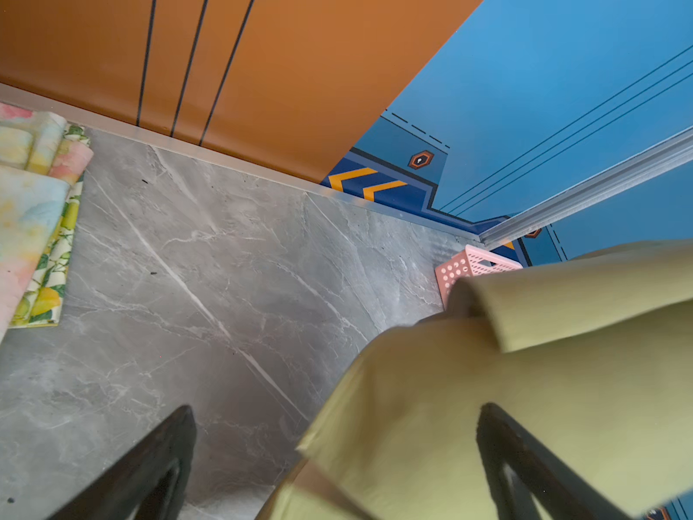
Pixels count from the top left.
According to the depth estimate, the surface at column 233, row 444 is 11.2 inches from the camera.
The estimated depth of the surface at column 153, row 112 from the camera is 13.7 inches.
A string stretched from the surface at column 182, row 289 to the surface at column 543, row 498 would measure 12.7 inches.
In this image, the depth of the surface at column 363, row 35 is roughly 12.4 inches.
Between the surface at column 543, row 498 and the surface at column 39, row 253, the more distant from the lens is the surface at column 39, row 253.
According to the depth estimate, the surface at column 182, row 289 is 12.0 inches from the camera.
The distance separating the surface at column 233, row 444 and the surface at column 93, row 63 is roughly 15.2 inches.
